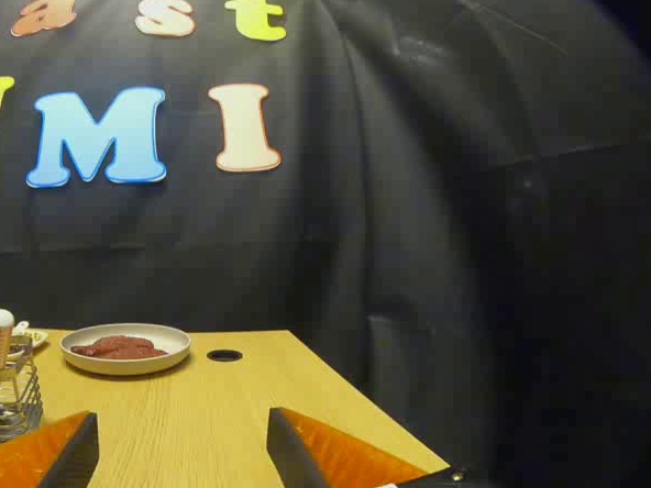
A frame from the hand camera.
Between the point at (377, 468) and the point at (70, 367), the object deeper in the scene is the point at (70, 367).
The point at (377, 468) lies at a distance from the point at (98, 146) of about 894 millimeters.
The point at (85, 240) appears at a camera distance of 681 millimeters.
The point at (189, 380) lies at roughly 389 millimeters from the camera.
